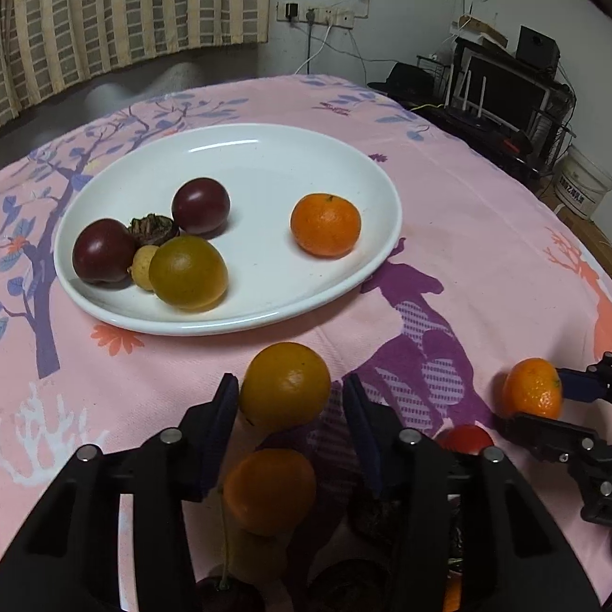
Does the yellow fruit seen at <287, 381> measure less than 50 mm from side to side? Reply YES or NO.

YES

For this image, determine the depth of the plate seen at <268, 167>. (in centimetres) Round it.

25 cm.

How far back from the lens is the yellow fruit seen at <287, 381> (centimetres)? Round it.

It's roughly 11 cm from the lens.

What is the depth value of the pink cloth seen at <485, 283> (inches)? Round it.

About 7 in.

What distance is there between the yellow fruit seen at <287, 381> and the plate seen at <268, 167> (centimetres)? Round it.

approx 22 cm

